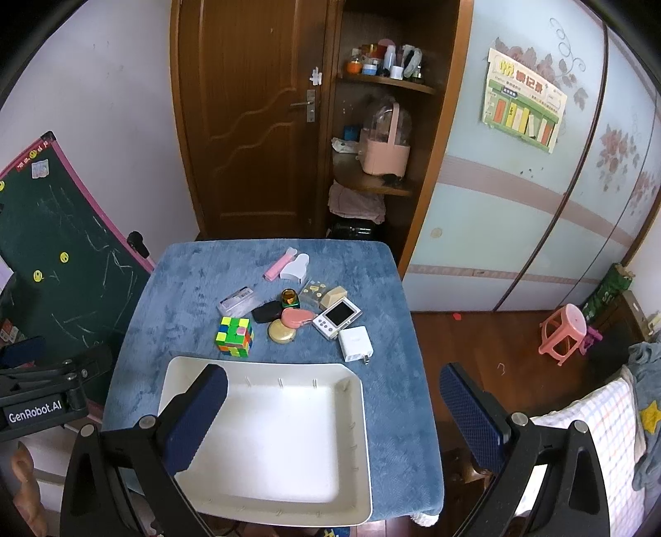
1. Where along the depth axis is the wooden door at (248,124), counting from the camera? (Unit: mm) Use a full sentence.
From the look of it, the wooden door at (248,124) is 1088 millimetres from the camera.
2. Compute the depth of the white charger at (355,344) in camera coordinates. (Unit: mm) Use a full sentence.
In camera coordinates, the white charger at (355,344) has a depth of 451 millimetres.
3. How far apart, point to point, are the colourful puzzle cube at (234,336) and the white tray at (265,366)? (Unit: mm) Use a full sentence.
The distance of the colourful puzzle cube at (234,336) from the white tray at (265,366) is about 99 millimetres.
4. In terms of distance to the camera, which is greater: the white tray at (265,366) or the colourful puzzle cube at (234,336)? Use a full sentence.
Of the white tray at (265,366) and the colourful puzzle cube at (234,336), the more remote from the camera is the colourful puzzle cube.
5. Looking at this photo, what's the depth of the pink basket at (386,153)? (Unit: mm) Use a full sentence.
From the lens, the pink basket at (386,153) is about 831 millimetres away.
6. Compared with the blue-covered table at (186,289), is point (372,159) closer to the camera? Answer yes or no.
no
